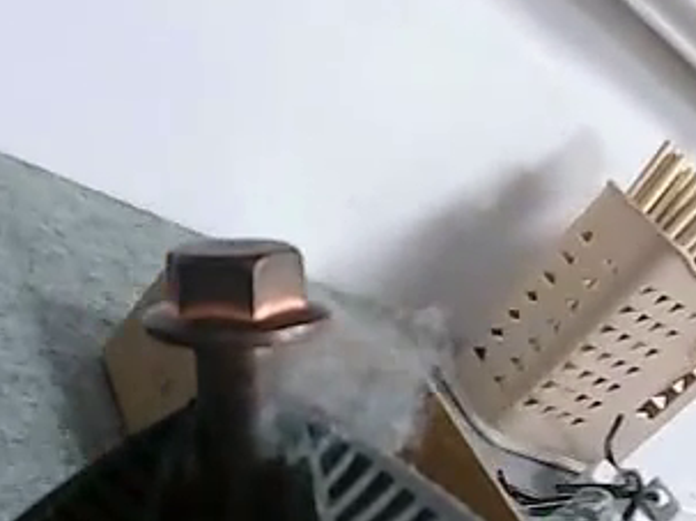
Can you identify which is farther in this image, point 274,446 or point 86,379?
point 86,379

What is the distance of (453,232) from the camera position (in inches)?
25.55

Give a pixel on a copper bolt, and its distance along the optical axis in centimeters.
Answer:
(237, 294), 11.1 centimeters

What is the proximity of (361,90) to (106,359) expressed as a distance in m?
0.227

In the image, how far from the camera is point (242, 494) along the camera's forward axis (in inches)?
4.58

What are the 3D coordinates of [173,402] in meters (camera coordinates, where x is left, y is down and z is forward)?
(0.061, 0.050, 0.357)

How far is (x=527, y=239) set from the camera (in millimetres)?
682

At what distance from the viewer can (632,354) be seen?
587mm

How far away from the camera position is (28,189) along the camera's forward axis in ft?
1.530

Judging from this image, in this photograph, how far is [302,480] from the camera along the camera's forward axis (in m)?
0.114

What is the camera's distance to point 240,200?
0.564 meters

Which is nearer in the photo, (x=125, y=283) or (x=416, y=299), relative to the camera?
(x=125, y=283)

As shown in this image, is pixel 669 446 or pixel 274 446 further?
pixel 669 446

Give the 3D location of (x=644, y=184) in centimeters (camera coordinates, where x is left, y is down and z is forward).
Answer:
(-16.7, -4.3, 60.4)

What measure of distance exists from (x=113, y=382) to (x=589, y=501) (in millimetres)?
277

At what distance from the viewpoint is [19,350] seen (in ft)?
1.205

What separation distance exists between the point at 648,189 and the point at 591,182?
7.6 cm

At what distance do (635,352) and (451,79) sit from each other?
18.2cm
